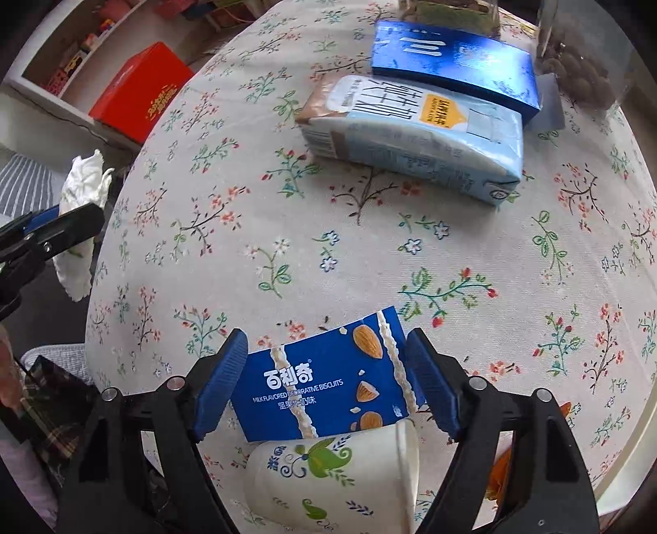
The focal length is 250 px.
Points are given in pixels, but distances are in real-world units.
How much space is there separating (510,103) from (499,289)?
0.097m

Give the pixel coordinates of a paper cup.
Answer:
(329, 473)

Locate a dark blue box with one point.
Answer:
[456,62]

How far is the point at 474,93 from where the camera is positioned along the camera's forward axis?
0.293 feet

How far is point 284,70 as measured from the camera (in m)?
0.163

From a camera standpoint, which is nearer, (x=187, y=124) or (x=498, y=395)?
(x=498, y=395)

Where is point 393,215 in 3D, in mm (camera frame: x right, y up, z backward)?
(33, 27, -125)

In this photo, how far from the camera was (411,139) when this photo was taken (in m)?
0.094

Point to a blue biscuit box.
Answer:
[320, 386]

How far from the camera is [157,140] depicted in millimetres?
203

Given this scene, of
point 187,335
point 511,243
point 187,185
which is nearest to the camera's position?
point 511,243

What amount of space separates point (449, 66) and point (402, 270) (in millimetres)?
112

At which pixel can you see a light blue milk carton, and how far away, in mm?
(415,136), 93 mm

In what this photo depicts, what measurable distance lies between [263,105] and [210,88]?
99mm

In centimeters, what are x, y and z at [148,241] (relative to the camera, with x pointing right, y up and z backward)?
(-15.5, 2.4, -17.8)

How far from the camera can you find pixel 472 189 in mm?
106

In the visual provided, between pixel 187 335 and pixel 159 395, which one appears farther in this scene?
pixel 187 335

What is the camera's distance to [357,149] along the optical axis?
113mm

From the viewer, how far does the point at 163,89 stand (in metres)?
0.434

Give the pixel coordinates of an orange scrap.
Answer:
[499,477]

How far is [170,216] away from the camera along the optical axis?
0.565ft

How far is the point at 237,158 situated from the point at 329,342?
0.137 m
